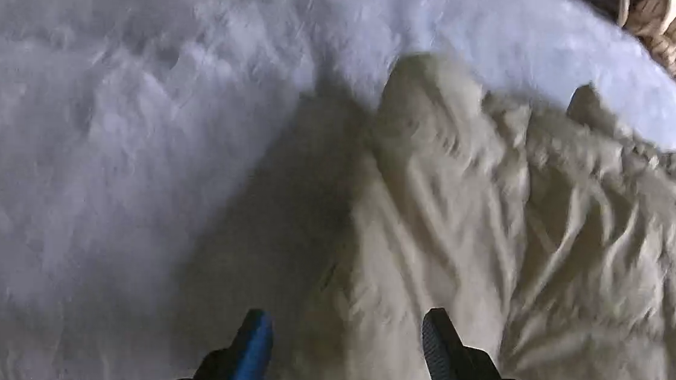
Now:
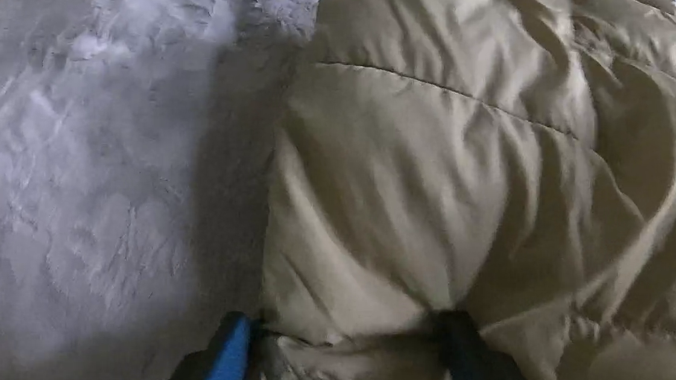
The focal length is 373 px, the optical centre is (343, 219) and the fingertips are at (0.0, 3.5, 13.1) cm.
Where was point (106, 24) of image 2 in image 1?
[213, 41]
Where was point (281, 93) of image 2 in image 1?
[351, 139]
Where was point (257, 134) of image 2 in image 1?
[330, 160]
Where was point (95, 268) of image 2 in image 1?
[204, 224]
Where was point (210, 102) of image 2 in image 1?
[296, 131]
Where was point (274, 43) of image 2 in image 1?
[344, 101]
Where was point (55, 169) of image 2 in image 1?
[172, 141]
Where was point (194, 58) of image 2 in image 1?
[285, 96]
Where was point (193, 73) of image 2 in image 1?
[284, 107]
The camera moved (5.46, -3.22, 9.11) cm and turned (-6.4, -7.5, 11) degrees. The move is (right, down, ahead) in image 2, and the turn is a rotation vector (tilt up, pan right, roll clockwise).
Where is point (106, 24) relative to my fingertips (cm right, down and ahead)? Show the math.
Same point in image 1: (213, 41)
Lens distortion: too large to triangulate
Depth: about 19.2 cm
Right of the camera: about -16.3 cm
Down from the camera: about -13.4 cm
Offset = (right, down, depth) - fingertips = (-16.3, -13.4, 19.2) - (0.0, 3.5, 13.1) = (-16.3, -16.9, 6.1) cm
Between the fingers? no
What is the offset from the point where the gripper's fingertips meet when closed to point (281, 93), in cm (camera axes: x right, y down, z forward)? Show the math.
Same point in image 1: (351, 139)
Lens distortion: small
Corrected for the turn = (351, 139) rotated by (6.4, 7.5, -11) degrees = (381, 89)
Shift in x = 381 - 281 = 100 px
Pixels from centre = 381 - 343 = 38 px
Depth = (focal length * move right - pixels from centre * move ahead) / shift = (373 * 5.46 - 38 * 9.11) / 100 = (2036.58 - 346.18) / 100 = 1690.4 / 100 = 16.9 cm
Right of the camera: about -2.9 cm
Down from the camera: about -6.0 cm
Offset = (right, down, depth) - fingertips = (-2.9, -6.0, 16.9) - (0.0, 3.5, 13.1) = (-2.9, -9.5, 3.8) cm
Between the fingers? no
